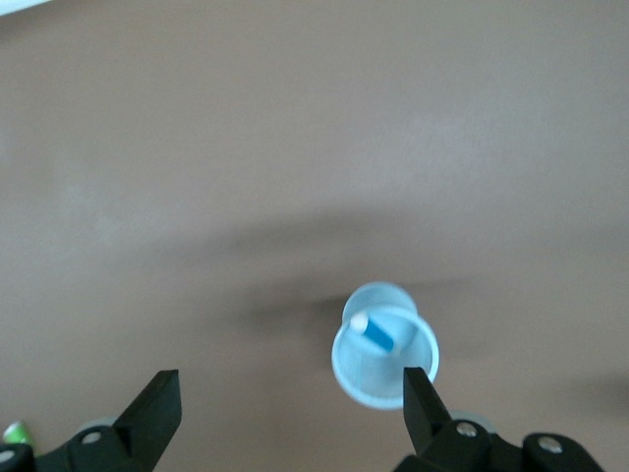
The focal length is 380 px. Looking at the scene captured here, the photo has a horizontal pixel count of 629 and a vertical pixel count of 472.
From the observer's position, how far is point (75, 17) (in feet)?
1.427

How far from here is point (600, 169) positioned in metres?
0.366

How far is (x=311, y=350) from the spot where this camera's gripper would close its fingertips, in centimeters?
28.1

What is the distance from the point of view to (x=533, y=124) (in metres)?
0.371

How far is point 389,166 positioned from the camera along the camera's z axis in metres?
0.398

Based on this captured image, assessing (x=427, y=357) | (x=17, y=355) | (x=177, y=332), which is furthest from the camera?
(x=17, y=355)

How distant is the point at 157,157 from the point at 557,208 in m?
0.434

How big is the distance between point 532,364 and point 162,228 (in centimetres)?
43.7

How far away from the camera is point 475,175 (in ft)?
1.264

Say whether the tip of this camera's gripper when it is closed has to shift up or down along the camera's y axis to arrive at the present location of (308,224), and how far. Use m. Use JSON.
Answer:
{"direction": "up", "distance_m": 0.074}

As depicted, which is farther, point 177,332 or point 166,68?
point 177,332

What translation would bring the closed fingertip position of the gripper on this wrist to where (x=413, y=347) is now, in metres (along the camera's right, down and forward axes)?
(0.108, 0.051, 0.219)

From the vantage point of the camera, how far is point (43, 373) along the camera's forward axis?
49.9 cm

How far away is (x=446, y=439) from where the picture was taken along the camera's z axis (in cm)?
10.1

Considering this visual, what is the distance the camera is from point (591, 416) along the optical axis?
1.295ft

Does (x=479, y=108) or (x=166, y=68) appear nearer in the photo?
(x=479, y=108)

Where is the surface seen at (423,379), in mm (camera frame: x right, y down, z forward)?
(38, 51, 136)

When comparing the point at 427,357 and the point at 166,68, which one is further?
the point at 166,68

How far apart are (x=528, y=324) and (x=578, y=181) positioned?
0.152 m

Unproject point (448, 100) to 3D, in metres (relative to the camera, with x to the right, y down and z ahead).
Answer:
(0.133, -0.138, 0.381)

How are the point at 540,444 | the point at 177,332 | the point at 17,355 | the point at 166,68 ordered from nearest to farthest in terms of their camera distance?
the point at 540,444, the point at 166,68, the point at 177,332, the point at 17,355

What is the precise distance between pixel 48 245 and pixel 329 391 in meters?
0.393

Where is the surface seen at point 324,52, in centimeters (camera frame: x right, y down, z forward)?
(0.8, -19.3, 39.5)

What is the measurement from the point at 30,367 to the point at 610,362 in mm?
692

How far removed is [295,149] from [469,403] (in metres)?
0.336

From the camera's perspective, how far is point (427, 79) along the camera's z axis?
1.252 ft

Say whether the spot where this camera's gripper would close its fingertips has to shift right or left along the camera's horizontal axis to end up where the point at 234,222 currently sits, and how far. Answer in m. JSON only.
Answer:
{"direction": "left", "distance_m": 0.083}
